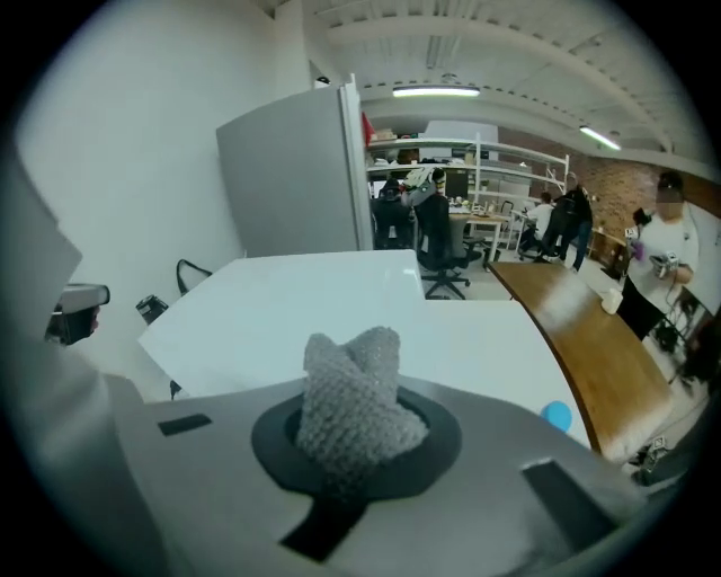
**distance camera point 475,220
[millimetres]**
1859 millimetres.

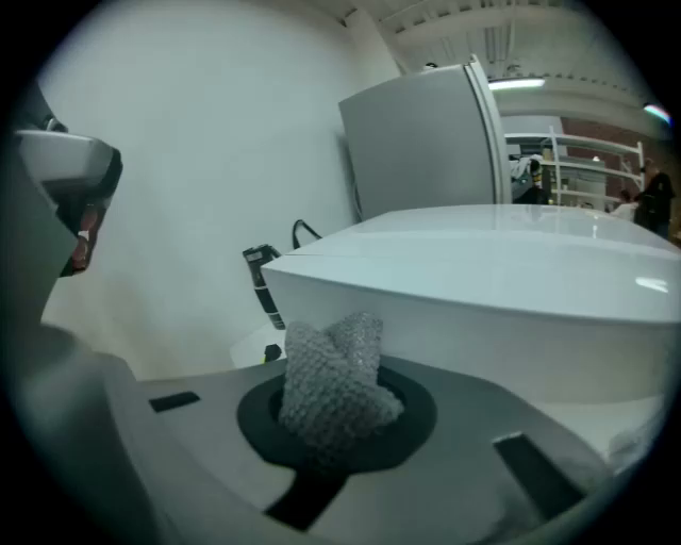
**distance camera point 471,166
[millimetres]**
391 millimetres.

